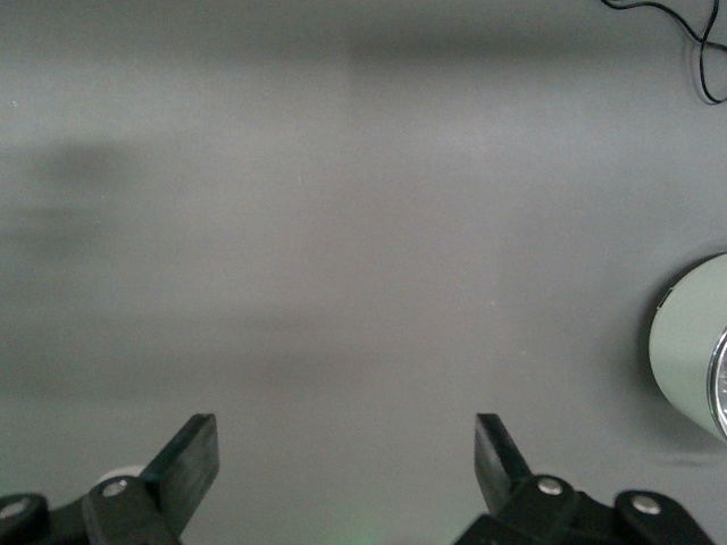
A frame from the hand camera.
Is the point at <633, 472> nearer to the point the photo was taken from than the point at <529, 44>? no
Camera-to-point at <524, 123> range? 55.5 cm
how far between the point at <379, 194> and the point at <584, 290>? 30.3 cm
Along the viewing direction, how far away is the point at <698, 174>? 55.6 cm
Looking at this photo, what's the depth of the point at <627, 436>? 62.4 cm
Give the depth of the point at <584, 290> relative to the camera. 58.9 cm
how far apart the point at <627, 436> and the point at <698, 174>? 37.0 cm
